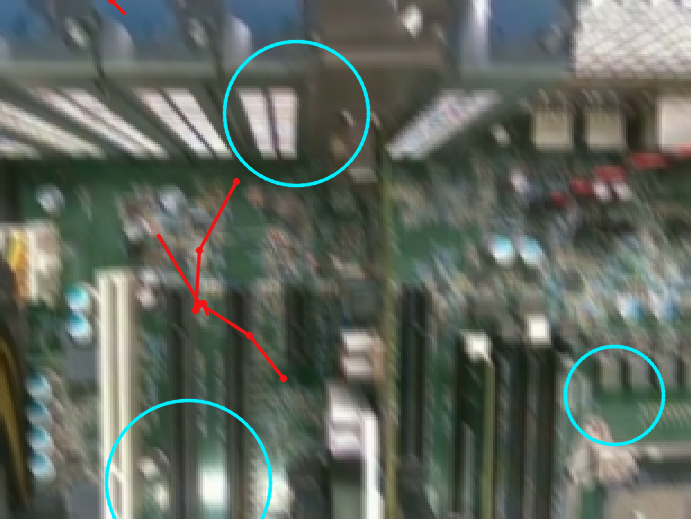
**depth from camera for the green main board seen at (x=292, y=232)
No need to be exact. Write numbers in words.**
Twenty-two centimetres.

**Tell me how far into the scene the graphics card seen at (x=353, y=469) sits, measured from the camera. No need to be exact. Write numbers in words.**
Thirteen centimetres.

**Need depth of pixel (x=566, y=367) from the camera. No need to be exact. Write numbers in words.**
Twenty-two centimetres.

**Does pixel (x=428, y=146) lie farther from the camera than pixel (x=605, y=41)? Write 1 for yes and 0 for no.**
1

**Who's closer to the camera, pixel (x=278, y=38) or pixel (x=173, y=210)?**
Pixel (x=278, y=38).

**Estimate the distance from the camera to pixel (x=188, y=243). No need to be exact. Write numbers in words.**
Twenty-one centimetres.

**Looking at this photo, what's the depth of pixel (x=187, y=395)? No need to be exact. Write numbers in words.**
Twenty-one centimetres.

